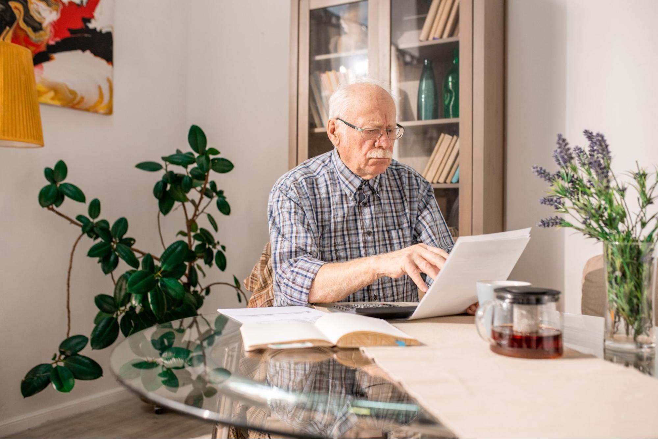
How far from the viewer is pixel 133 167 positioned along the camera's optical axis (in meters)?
2.85

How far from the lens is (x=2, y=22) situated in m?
2.21

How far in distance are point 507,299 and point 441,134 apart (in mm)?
1542

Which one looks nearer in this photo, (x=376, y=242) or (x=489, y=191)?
(x=376, y=242)

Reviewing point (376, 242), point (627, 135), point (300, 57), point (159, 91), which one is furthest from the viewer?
point (159, 91)

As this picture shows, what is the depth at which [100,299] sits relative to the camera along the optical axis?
225 cm

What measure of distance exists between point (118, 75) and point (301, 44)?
99cm

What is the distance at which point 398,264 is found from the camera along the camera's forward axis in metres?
1.20

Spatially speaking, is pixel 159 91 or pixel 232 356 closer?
pixel 232 356

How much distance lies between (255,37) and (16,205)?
1.52 metres

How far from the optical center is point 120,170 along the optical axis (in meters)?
2.79

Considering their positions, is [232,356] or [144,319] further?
[144,319]

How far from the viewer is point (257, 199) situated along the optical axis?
3057 mm

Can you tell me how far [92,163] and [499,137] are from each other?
1.90 m

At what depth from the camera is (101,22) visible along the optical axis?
265 centimetres

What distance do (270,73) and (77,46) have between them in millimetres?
975

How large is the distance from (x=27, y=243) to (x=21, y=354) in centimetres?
48

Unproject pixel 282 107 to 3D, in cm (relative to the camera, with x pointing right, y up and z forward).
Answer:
(-25, 61, 298)

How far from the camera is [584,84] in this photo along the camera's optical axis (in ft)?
7.27

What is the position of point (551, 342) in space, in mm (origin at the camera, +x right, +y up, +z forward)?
(322, -177, 785)

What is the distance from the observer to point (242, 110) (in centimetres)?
310

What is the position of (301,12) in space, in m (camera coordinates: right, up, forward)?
(-0.13, 0.95, 2.49)

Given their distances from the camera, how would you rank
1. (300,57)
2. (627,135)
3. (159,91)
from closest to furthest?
(627,135), (300,57), (159,91)
